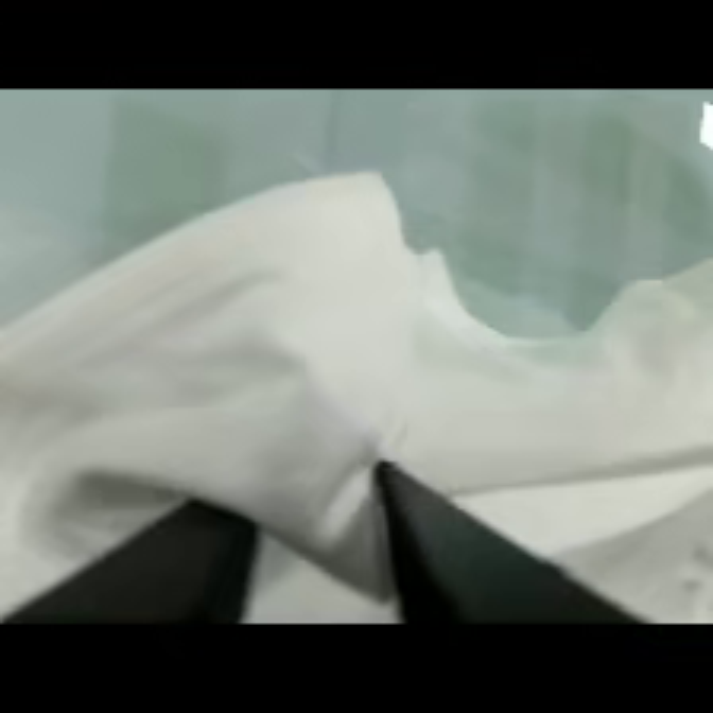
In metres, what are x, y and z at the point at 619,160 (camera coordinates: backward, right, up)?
(-0.395, 0.148, 0.108)

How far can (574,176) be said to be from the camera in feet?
1.230

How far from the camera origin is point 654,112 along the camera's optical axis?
0.410m

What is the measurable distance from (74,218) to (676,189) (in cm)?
34.1

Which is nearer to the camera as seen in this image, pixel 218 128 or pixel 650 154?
pixel 218 128

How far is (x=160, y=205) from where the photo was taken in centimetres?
24.6

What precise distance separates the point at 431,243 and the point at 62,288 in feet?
0.507

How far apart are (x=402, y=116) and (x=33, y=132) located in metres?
0.145

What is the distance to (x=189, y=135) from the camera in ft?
0.819

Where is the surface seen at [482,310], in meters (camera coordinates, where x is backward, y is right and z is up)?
(-0.341, 0.067, 0.026)

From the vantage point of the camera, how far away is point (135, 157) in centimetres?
23.9

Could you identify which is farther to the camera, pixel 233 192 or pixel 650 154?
pixel 650 154

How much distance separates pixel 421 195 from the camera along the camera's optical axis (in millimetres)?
314

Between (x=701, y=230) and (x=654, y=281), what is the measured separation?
7.1 cm

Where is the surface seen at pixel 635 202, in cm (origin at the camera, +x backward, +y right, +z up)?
(-40.7, 16.1, 8.9)

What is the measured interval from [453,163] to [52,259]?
174 mm

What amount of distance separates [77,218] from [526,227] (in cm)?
20.9

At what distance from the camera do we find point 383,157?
300mm

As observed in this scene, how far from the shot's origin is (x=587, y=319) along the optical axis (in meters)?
0.389

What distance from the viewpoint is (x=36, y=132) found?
0.221 m
